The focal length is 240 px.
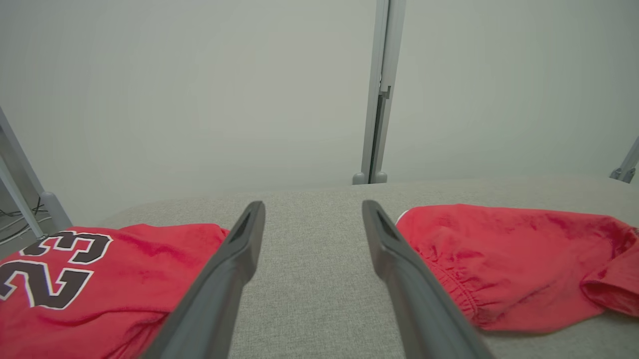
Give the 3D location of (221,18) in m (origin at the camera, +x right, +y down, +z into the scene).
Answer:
(-0.228, -0.400, 0.557)

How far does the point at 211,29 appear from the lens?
1.851 ft

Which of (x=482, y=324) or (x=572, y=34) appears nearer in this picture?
(x=482, y=324)

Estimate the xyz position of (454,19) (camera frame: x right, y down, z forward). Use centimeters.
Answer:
(34.1, -43.7, 60.9)

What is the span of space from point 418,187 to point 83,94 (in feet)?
2.70

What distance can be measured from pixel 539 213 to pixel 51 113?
1021 millimetres

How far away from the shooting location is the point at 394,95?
691 millimetres

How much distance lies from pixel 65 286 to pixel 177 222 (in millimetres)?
156

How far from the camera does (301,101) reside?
2.195 feet

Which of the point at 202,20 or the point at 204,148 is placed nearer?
the point at 202,20

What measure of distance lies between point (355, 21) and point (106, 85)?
638 millimetres

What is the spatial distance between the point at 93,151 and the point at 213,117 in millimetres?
356

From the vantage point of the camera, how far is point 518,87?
0.71 meters

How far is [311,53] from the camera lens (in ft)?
2.02

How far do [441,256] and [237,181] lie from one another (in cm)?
66.1

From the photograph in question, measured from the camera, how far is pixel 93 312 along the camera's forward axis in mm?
187

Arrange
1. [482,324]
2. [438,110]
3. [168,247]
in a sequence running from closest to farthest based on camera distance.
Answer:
1. [482,324]
2. [168,247]
3. [438,110]

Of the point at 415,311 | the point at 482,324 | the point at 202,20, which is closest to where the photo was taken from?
the point at 415,311

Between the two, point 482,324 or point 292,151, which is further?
point 292,151

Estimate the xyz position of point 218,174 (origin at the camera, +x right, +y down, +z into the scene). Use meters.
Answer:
(-0.308, -0.048, 0.741)

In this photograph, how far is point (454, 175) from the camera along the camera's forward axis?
84.0 centimetres

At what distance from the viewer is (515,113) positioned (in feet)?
2.47

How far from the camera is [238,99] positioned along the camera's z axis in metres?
0.65
